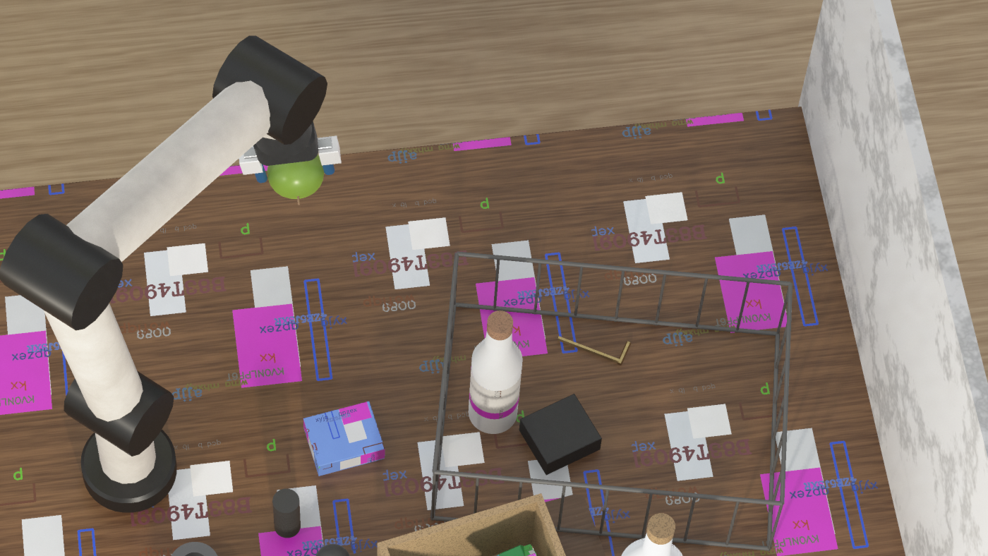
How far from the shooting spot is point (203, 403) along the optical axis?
141.34 inches

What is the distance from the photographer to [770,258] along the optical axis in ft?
12.20

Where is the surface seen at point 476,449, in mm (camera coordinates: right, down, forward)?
(-21, 208, 3573)

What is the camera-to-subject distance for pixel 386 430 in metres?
3.58

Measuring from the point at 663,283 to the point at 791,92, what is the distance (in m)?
1.26

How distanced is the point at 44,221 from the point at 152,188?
0.12 meters

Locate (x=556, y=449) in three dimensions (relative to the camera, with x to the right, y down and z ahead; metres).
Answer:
(0.075, 0.206, 3.541)

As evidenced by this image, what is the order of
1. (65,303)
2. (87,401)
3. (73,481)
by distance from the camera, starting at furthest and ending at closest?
(73,481)
(87,401)
(65,303)

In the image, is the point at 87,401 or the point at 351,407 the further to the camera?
the point at 351,407

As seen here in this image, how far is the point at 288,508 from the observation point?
344.8 cm

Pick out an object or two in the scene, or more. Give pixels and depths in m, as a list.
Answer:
- bottle [495, 377]: 3.459 m

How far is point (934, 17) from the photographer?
190.58 inches

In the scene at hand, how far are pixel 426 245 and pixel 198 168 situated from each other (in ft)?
2.11

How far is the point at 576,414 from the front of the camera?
3.56 meters

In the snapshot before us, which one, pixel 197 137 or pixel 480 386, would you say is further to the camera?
pixel 480 386

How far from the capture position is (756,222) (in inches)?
147.39

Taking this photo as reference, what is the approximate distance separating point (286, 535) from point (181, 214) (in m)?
0.47

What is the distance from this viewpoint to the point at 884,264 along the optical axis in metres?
3.47
